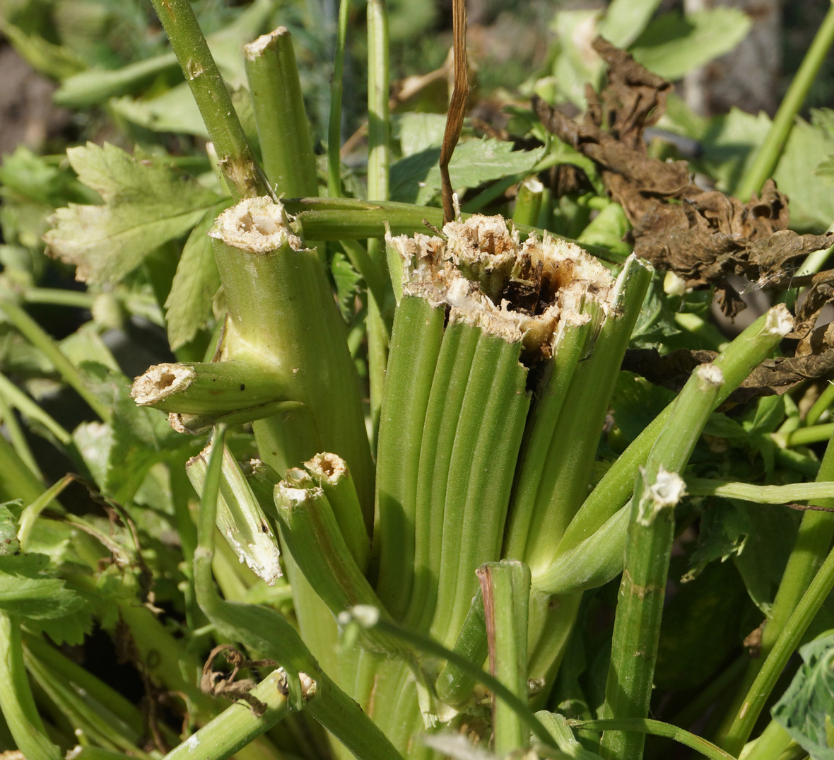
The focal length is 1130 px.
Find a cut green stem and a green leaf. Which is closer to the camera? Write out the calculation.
Cut green stem: pixel (403, 446), depth ≈ 30.0 cm
Green leaf: pixel (123, 213), depth ≈ 35.9 cm
Compare the depths: 30.0 < 35.9
Closer to the camera: cut green stem
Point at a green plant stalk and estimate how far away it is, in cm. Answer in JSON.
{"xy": [382, 215], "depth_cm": 31.3}
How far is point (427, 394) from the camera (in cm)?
29.1
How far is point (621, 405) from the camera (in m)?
0.348
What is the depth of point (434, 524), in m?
0.307
